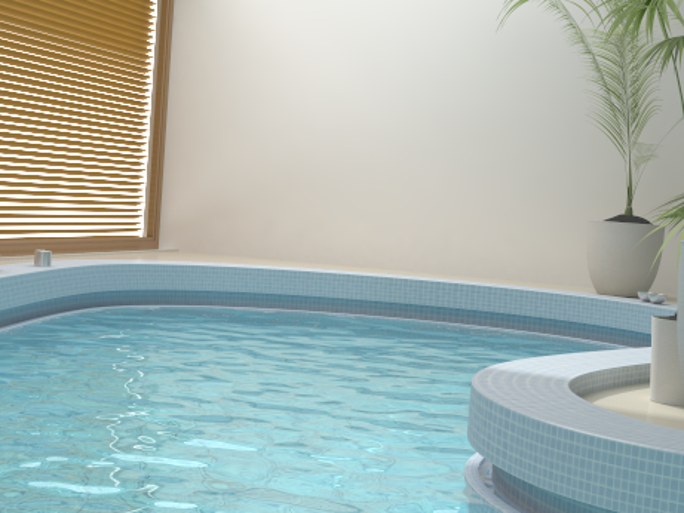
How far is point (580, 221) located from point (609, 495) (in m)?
9.04

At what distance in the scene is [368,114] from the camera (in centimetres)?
1318

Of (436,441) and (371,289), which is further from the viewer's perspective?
(371,289)

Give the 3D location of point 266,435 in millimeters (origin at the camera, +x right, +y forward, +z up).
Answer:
(-301, 5209, -710)

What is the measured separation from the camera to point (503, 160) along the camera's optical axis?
12.8 m

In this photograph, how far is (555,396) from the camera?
178 inches

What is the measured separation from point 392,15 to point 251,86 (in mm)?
1626

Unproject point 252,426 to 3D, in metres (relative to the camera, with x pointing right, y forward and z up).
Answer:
(-0.37, 5.38, -0.70)

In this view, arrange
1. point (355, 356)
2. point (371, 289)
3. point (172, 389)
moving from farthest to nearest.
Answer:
point (371, 289), point (355, 356), point (172, 389)

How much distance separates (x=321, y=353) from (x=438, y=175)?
17.4 ft

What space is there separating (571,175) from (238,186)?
340 centimetres

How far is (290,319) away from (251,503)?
593cm

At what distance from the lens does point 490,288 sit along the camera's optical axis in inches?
411

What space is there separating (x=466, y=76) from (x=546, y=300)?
342 centimetres

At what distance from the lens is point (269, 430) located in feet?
17.4

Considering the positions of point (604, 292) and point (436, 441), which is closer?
point (436, 441)

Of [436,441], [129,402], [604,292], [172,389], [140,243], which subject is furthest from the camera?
[140,243]

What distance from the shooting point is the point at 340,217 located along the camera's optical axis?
43.6 ft

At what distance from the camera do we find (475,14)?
42.2 ft

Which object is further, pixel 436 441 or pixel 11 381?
pixel 11 381

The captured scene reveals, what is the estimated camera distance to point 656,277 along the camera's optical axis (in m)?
12.4

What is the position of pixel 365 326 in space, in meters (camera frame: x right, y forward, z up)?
(0.18, 9.84, -0.53)

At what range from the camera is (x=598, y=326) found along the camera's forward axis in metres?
10.0
